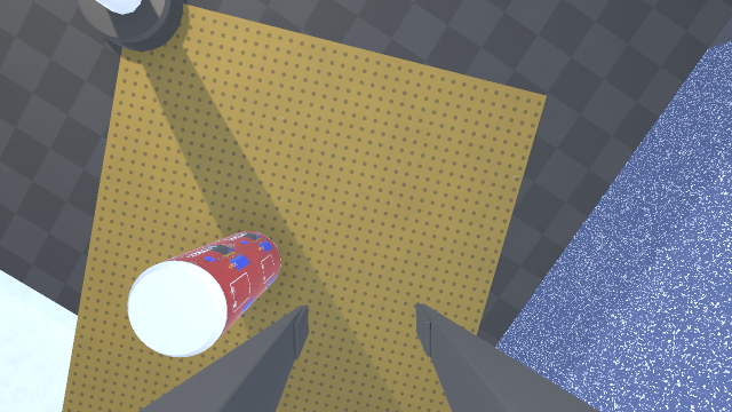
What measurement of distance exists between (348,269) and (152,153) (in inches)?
9.45

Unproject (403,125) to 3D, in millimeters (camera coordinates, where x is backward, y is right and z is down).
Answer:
(-289, 38, -84)

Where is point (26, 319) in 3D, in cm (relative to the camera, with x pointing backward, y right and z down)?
(-130.9, -159.3, 53.4)

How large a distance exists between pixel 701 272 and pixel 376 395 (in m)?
0.466

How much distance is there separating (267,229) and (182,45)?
0.206 metres

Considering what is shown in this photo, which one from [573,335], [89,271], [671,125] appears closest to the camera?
[89,271]

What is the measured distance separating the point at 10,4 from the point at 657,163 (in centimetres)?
96.4

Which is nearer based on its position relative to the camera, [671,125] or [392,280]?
[392,280]

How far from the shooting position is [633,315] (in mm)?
425

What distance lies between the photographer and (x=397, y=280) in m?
0.302

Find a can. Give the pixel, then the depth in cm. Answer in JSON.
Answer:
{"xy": [201, 293], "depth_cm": 17.9}

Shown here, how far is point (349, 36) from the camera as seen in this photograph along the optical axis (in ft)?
0.928

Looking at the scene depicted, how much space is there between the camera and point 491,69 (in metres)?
0.284

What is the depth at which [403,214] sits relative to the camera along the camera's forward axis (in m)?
0.296

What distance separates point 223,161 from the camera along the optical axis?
0.963 feet

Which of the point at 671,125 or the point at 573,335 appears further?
the point at 671,125

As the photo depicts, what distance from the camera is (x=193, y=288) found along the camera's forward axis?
179 millimetres

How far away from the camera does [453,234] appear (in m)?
0.297
